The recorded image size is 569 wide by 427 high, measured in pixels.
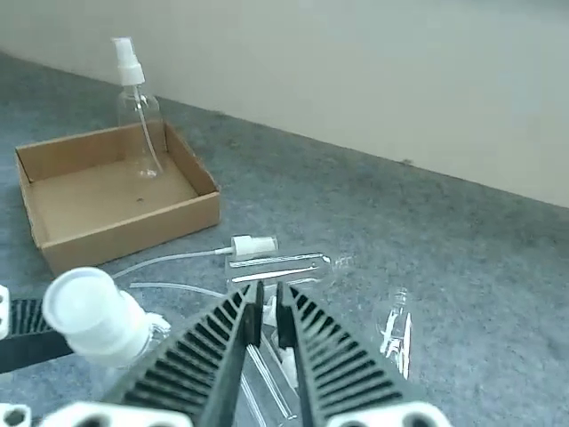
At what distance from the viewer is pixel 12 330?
153mm

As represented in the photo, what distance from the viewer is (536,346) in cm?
34.4

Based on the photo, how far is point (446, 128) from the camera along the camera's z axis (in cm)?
48.1

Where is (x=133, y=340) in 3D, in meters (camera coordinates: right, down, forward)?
(-0.070, 0.055, 0.175)

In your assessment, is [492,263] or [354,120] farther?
[354,120]

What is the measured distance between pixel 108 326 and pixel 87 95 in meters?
0.51

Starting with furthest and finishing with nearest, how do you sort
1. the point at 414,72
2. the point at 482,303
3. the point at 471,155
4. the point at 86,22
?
the point at 86,22 → the point at 471,155 → the point at 414,72 → the point at 482,303

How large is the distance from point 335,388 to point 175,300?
281mm

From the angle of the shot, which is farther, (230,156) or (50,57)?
(50,57)

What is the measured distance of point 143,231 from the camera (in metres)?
0.36

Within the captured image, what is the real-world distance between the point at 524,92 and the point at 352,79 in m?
0.19

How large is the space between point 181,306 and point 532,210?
0.41 meters

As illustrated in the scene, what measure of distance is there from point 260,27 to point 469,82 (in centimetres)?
24.9

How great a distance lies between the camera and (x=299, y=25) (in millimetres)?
463

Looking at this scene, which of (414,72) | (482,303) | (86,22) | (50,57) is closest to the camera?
(482,303)

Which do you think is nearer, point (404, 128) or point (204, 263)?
point (204, 263)

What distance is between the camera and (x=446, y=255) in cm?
41.1

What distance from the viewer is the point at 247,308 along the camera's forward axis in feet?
0.39

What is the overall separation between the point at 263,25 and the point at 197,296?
326 mm

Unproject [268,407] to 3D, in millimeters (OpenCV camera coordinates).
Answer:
(-19, 137, 284)

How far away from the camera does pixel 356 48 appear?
0.46 m

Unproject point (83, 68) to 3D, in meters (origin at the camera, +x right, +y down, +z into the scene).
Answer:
(-0.319, -0.221, 0.608)

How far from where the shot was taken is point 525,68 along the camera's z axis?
0.41 m
